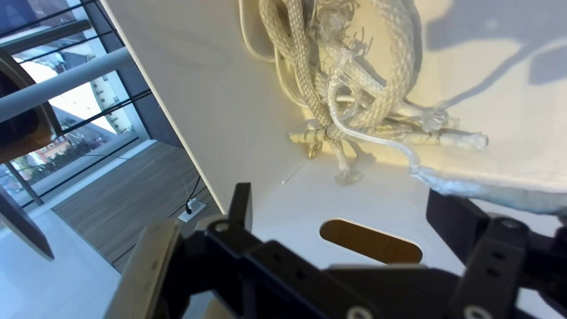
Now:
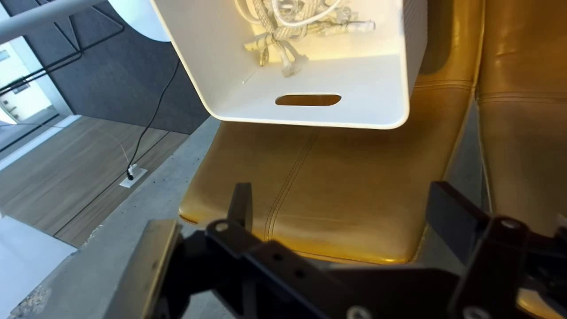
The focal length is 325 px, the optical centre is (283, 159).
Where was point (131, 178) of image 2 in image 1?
[189, 212]
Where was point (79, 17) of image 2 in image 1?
hidden
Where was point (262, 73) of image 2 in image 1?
[310, 170]
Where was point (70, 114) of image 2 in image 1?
[147, 138]
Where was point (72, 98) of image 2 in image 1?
[150, 124]
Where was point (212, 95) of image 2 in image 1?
hidden
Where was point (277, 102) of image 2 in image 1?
[323, 231]
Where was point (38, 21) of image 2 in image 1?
[111, 65]
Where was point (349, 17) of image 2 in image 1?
[444, 125]
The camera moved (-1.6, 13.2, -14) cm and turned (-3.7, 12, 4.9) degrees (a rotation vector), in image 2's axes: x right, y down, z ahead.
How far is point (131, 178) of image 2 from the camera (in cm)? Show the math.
Same point in image 1: (189, 212)
Lens distortion: small
Without the rotation = (189, 212) rotated by (3.7, -12, -4.9) degrees = (115, 206)
Disparity in y = 206 - 178 = 28 px
Pixels from centre = 206 - 159 = 47 px
Depth = (focal length * move down - pixels from centre * move ahead) / disparity = (325 * 13.2 - 47 * (-14)) / 28 = (4290 - (-658)) / 28 = 4948 / 28 = 176.7 cm
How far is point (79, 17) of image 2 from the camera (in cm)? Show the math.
Same point in image 1: hidden, so can't triangulate
Estimated depth ~ 176.3 cm
